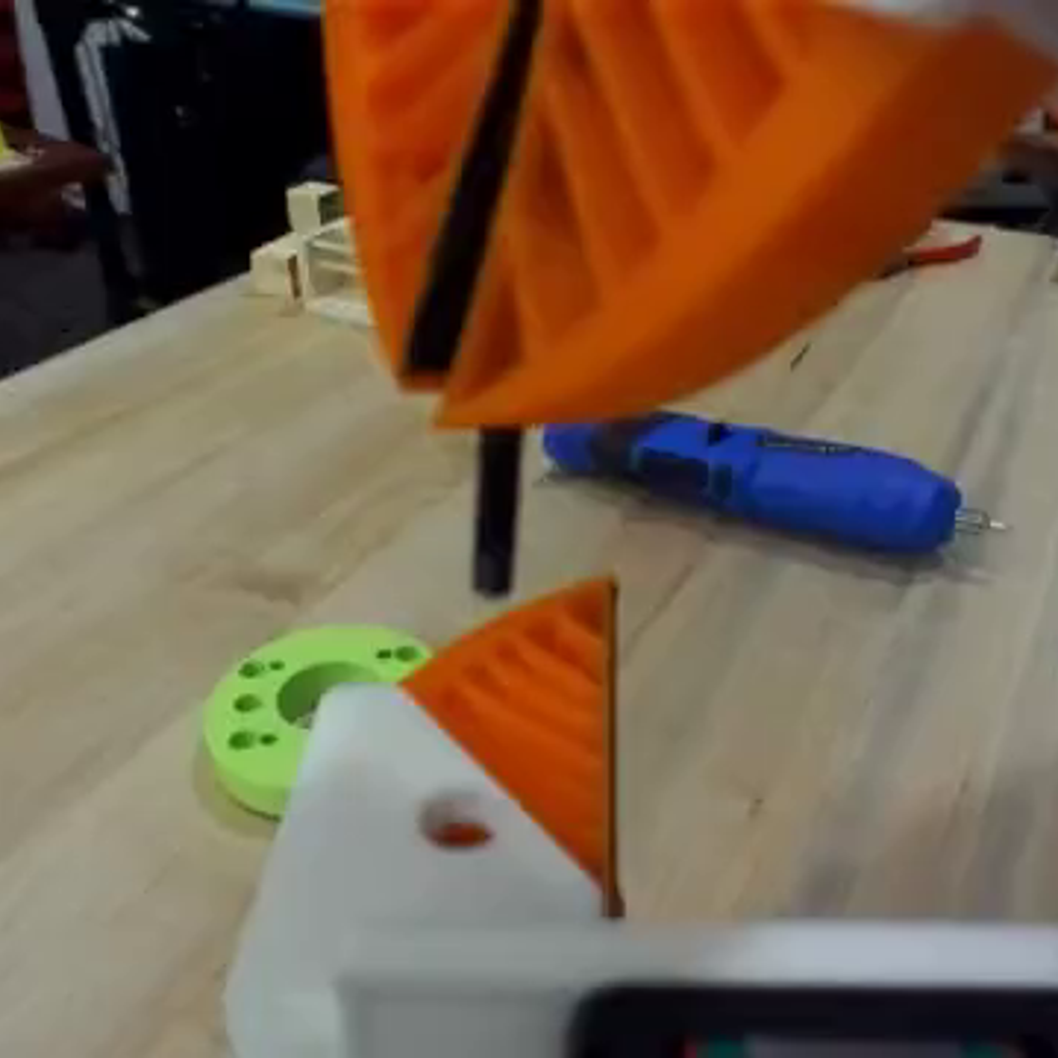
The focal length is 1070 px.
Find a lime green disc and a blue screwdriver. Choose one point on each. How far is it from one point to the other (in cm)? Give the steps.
Lime green disc: pixel (260, 709), depth ≈ 38.2 cm
Blue screwdriver: pixel (847, 495), depth ≈ 48.3 cm
Offset across the image ≈ 24.8 cm
Depth offset = 48.3 - 38.2 = 10.1 cm
Total distance = √(offset across the image² + depth offset²) = √(24.8² + 10.1²) = 26.8 cm
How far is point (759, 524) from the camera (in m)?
0.52
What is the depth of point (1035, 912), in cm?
34.0
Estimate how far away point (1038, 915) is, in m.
0.34
